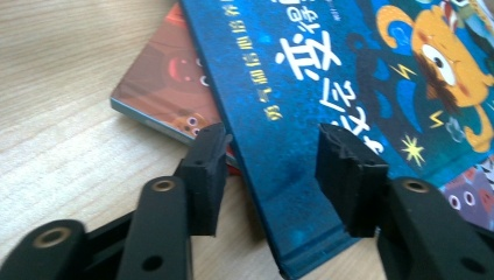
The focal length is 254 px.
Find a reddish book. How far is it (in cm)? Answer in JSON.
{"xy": [170, 87], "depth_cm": 11.1}
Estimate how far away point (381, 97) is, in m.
0.144
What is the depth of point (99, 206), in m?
0.107
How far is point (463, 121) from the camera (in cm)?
17.0
